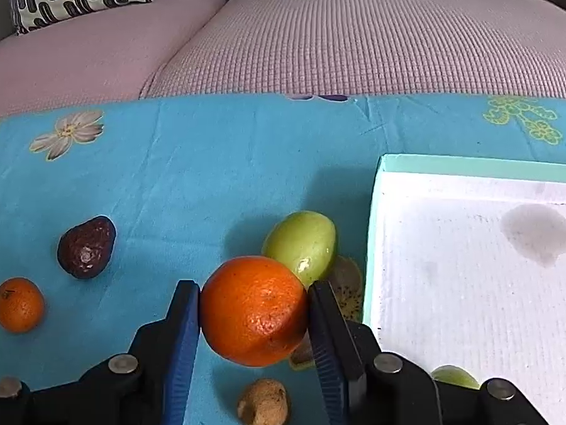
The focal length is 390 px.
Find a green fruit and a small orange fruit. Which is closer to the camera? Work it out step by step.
Green fruit: pixel (302, 241), depth ≈ 19.2 cm
Small orange fruit: pixel (253, 303), depth ≈ 10.5 cm
Depths: 10.5 < 19.2
Closer: small orange fruit
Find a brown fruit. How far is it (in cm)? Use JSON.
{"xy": [85, 247], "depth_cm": 22.1}
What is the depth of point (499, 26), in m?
0.41
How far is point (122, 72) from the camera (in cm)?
51.1
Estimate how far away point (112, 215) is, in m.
0.27
